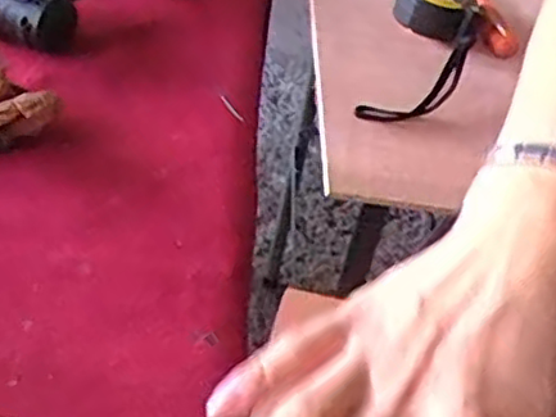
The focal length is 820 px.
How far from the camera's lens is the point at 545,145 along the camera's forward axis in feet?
1.089

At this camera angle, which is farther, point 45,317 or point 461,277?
point 45,317

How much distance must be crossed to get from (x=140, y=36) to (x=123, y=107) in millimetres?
103

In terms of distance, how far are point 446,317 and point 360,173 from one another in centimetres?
24.1

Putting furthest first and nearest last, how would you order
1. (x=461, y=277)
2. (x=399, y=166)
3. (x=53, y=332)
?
(x=399, y=166), (x=53, y=332), (x=461, y=277)

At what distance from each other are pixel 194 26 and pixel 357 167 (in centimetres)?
23.1

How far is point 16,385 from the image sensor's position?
0.401 m

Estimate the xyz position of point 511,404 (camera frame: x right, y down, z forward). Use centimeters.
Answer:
(7.9, 6.6, 28.6)

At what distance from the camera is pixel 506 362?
0.292 meters

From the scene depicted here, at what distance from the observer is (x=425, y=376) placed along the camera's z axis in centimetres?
29.3

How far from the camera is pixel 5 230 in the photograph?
1.529 feet

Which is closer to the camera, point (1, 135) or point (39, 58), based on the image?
point (1, 135)

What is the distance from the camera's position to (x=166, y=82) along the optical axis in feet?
2.006

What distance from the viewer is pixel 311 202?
1.646 metres

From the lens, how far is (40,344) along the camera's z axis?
1.368 ft

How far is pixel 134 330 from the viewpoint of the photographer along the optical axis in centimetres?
43.6

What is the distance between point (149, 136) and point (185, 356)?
186 mm

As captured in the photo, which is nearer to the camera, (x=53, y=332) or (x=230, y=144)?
(x=53, y=332)

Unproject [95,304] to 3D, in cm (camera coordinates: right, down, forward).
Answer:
(-9.9, 5.2, 44.1)

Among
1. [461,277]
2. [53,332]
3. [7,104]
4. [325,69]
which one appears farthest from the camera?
[325,69]

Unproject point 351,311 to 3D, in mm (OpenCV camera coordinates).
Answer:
(28, 40, 322)

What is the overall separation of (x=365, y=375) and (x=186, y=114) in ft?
1.082

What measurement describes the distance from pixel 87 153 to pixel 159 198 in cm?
6.5
